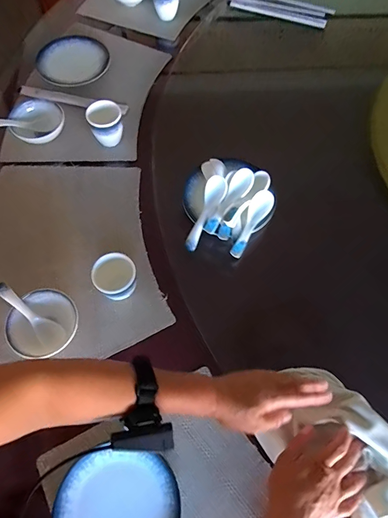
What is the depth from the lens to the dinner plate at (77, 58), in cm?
87.4
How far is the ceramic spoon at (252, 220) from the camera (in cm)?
65.4
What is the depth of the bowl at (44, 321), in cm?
59.0
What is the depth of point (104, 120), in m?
0.727
